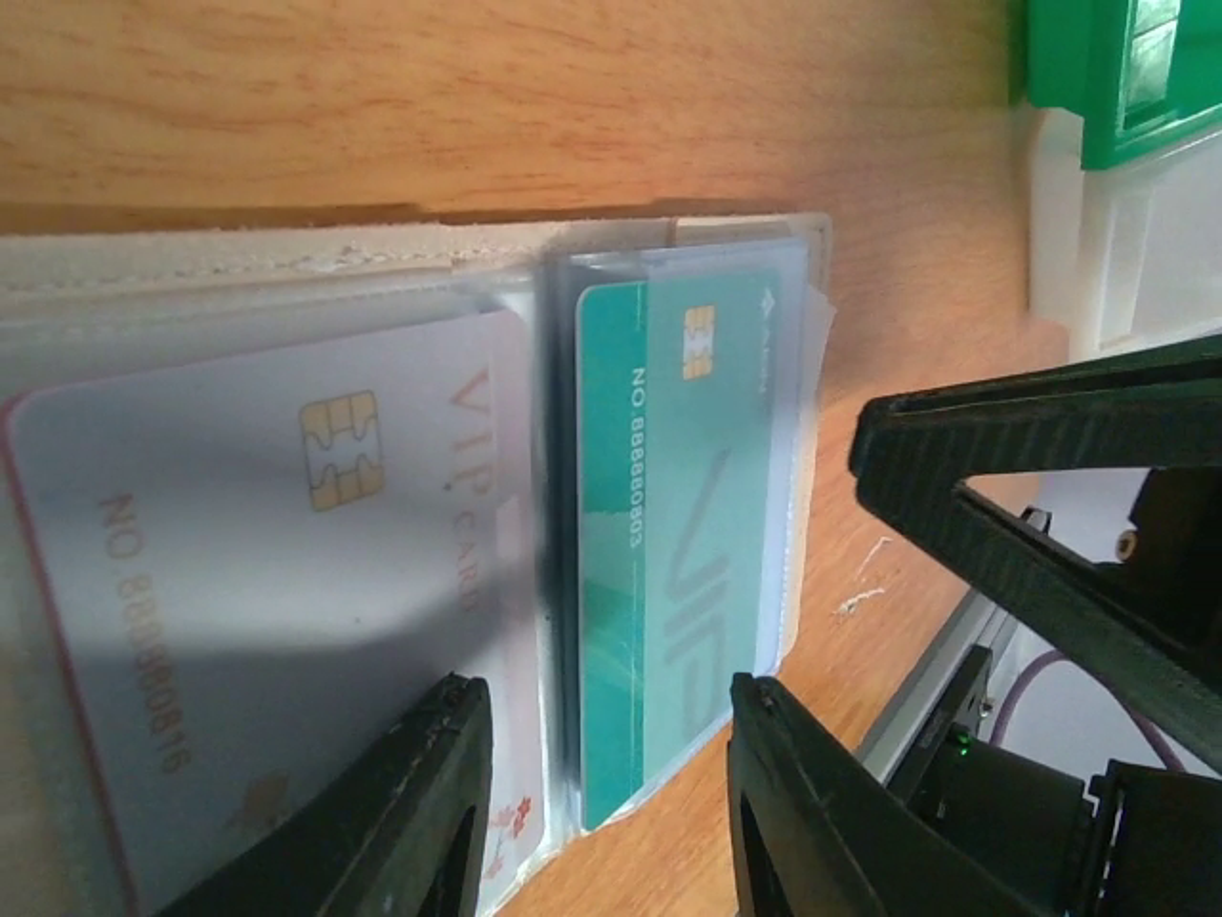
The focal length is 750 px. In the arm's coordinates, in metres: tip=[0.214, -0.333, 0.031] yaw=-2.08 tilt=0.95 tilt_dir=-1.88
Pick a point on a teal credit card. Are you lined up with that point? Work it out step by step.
Teal credit card: at (684, 463)
Spot straight below the gripper: (520, 675)
Offset right in the image: about 0.032 m
Offset up in the image: about 0.025 m
Image right, in the arm's axes = (cos(yaw), sin(yaw)) = (cos(-2.08), sin(-2.08)) = (-0.487, -0.873)
Image up, in the arm's axes = (-sin(yaw), cos(yaw)) = (0.873, -0.487)
Move = offset right * image right + offset up * image up = 0.032 * (-0.487, -0.873) + 0.025 * (0.873, -0.487) = (0.006, -0.040) m
Goal = tip + move = (0.214, -0.333) + (0.006, -0.040) = (0.220, -0.373) m
Length of the move = sqrt(0.006^2 + (-0.040)^2) = 0.040 m
Lined up (within 0.02 m)? 0.040 >= 0.02, so no
